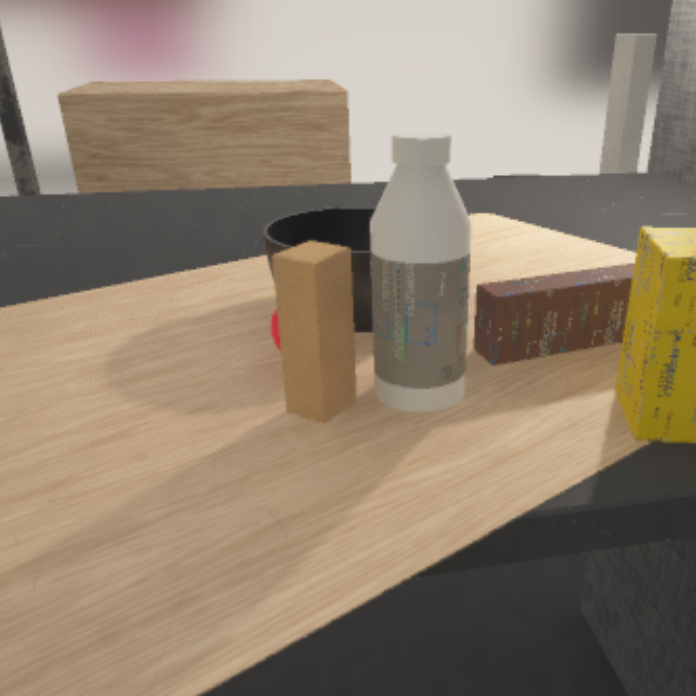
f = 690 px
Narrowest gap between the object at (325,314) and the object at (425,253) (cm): 1.2
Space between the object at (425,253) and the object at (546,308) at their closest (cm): 3.0
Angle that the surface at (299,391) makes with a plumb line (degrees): 0
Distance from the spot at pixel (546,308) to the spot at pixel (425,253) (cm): 12.2
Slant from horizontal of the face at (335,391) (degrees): 90
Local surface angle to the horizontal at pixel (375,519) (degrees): 0
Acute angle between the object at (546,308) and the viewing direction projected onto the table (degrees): 74
